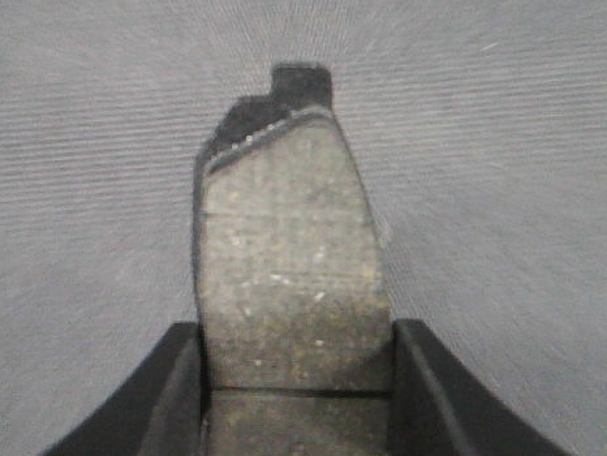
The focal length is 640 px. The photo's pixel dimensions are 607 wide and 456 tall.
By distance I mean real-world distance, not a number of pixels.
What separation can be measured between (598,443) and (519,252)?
6.9 centimetres

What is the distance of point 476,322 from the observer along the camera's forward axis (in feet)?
0.708

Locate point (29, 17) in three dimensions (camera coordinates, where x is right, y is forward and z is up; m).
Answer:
(-0.091, 0.211, 0.070)

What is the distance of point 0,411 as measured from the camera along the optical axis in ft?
0.706

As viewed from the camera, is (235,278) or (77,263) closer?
(235,278)

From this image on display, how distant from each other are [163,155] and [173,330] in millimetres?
108

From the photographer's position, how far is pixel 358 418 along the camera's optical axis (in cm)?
11.7

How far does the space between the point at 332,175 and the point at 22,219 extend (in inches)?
5.40

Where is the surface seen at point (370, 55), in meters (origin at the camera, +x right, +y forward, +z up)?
(0.022, 0.212, 0.057)

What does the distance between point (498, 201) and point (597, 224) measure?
3.3cm

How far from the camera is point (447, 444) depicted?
3.36 inches

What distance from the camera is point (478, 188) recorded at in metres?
0.214

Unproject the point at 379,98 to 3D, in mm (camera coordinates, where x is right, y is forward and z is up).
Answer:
(25, 212, 43)

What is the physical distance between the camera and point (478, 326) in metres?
0.216

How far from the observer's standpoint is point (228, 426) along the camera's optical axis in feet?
0.378

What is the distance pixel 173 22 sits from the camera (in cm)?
21.1

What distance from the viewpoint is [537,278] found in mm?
215

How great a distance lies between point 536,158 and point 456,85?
0.117 feet

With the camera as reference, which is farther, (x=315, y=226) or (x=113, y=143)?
(x=113, y=143)

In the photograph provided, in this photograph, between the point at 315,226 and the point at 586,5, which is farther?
the point at 586,5
